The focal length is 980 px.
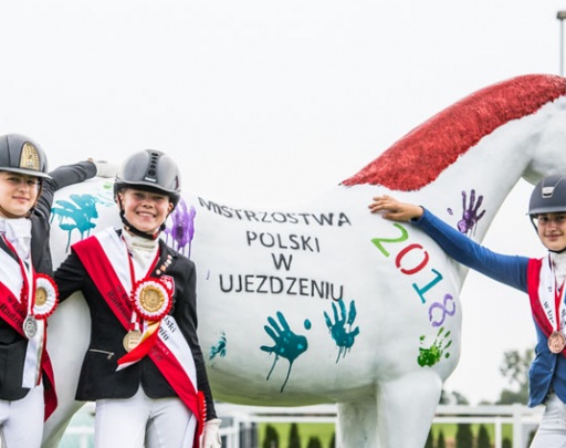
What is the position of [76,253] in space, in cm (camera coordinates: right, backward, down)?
(-92, -434, 13)

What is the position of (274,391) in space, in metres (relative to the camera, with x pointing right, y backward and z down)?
(-0.04, -5.25, 0.90)

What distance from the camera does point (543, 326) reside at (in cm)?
488

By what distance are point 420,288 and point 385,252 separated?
0.28 m

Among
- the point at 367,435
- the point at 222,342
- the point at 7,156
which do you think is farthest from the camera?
the point at 367,435

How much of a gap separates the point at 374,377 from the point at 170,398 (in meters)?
1.53

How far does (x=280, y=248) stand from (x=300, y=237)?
17 cm

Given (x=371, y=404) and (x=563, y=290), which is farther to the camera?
(x=371, y=404)

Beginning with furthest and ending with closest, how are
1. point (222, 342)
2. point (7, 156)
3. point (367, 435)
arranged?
1. point (367, 435)
2. point (222, 342)
3. point (7, 156)

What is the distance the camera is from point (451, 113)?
6076mm

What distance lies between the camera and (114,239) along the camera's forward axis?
4348 mm

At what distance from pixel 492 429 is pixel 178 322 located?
24554 mm

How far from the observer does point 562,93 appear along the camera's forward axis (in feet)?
20.7

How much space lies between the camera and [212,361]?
4.96 metres

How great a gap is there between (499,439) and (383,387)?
935 cm

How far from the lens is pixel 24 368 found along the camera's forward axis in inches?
161

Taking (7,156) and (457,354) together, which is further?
(457,354)

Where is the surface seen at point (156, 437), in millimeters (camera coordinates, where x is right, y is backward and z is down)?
(-548, -4217, 923)

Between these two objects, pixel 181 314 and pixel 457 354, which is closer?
pixel 181 314

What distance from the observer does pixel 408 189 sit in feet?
19.2

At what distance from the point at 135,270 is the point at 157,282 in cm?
12

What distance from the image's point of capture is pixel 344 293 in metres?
5.32

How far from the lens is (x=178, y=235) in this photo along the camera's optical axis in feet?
16.0
